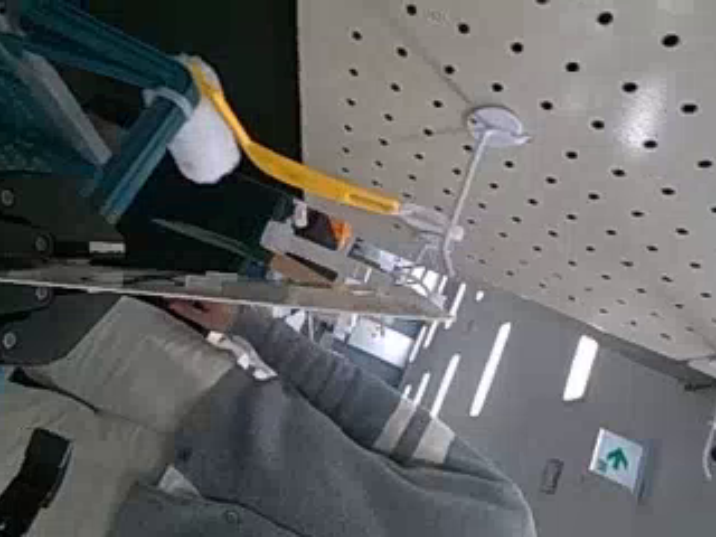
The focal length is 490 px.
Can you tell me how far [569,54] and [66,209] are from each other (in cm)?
23.7

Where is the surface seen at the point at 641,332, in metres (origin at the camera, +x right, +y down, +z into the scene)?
(0.259, 0.059, 0.466)

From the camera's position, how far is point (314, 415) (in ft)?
2.56

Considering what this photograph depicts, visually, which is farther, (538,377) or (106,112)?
(538,377)

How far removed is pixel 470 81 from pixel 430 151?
0.07 m

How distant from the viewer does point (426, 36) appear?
27.0 centimetres

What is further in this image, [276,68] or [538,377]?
[538,377]

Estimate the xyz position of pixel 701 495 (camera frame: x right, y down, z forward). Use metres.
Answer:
(1.569, 1.048, 2.332)

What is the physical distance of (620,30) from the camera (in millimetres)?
227

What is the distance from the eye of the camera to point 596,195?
0.33 m

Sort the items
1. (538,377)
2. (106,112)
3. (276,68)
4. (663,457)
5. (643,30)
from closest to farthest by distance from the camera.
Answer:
(643,30) < (276,68) < (106,112) < (663,457) < (538,377)

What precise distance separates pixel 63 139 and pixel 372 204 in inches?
8.96

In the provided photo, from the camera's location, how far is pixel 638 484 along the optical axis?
98.06 inches

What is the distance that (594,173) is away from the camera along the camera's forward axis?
0.31m

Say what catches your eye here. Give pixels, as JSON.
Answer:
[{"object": "card", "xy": [200, 287]}]

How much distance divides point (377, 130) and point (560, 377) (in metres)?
2.96

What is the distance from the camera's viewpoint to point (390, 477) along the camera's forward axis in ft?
2.40

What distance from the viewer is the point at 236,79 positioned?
15.71 inches
